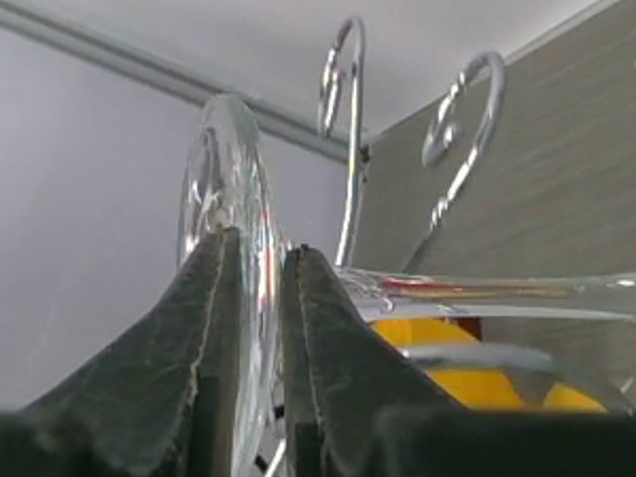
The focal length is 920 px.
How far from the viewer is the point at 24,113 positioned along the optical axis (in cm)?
98.2

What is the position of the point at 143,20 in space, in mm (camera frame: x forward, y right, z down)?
(973, -191, -238)

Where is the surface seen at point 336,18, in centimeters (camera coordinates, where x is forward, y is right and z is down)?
(91.2, 1.8, -22.3)

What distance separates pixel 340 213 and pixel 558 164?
404 millimetres

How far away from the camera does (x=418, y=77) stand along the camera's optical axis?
975 mm

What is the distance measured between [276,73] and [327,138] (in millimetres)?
137

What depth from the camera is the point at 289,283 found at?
4.85 inches

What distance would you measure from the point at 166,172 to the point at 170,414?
98.2cm

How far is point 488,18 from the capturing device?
33.84 inches

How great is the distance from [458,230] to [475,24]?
0.649 ft

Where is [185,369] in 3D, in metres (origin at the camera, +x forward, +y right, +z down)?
(0.091, -0.013, 0.013)

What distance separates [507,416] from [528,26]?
0.87m

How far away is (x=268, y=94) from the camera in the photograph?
3.505 feet

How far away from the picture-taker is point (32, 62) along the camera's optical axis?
39.31 inches

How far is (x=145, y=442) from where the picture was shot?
0.07 meters

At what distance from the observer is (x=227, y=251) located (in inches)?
5.33

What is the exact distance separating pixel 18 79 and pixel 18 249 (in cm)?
19.1

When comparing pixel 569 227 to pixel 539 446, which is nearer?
pixel 539 446

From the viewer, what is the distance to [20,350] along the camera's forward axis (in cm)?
92.6
